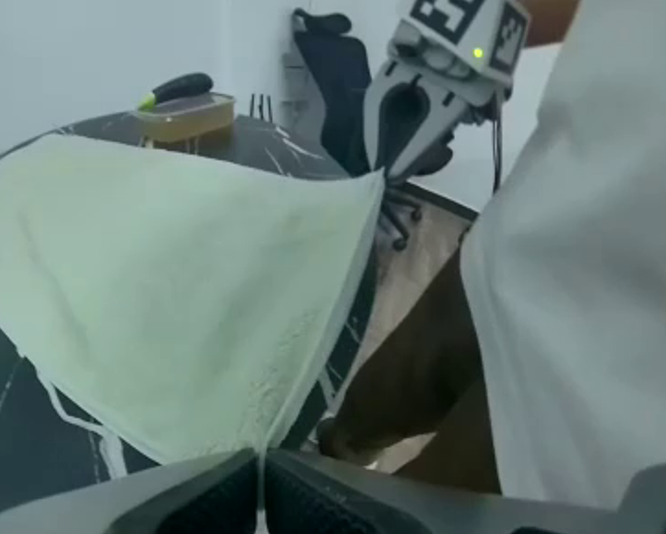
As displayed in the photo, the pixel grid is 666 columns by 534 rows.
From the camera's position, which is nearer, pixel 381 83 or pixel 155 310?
pixel 155 310

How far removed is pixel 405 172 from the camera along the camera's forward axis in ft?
0.870

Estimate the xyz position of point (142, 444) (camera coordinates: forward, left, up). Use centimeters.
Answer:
(10.8, 10.1, -9.7)

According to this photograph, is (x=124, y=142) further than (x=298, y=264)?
Yes

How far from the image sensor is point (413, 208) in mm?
1834

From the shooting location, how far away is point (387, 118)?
0.276 m

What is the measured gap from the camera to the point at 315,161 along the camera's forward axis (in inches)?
15.80

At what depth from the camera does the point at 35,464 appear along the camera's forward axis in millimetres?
73

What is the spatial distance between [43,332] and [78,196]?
20.6 centimetres

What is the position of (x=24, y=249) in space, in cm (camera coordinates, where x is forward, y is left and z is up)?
(17.4, 30.2, 3.5)

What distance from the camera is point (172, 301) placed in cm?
17.6

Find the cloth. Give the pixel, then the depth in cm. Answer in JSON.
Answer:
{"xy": [168, 284], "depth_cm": 18.5}

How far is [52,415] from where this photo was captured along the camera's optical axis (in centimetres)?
9.6

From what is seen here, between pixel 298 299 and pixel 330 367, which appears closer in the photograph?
pixel 330 367

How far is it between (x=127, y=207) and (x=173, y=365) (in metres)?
0.204

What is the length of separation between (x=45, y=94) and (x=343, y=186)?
30.71 inches

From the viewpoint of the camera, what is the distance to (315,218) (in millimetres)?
281

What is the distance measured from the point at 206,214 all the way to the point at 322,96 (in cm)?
132.9
